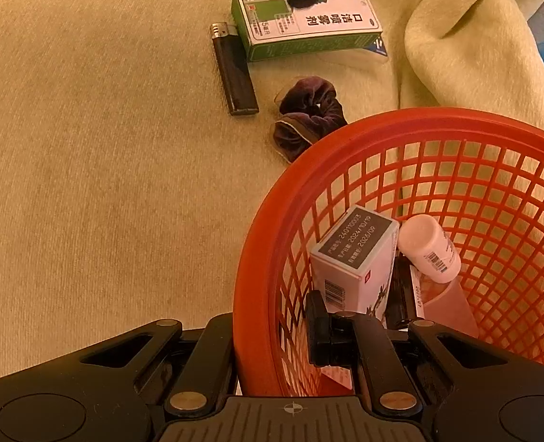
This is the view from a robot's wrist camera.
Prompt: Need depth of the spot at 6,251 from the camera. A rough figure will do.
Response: About 14 centimetres.

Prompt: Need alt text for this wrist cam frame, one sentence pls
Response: A gripper's view over a red plastic basket holding a few small items, with more objects lying on a tan surface.

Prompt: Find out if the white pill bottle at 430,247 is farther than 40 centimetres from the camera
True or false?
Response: False.

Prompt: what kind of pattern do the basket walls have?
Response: grid of open holes

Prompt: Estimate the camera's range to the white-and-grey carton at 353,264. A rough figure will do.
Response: About 15 centimetres.

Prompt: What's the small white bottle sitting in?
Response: the red basket

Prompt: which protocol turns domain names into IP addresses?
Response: DNS

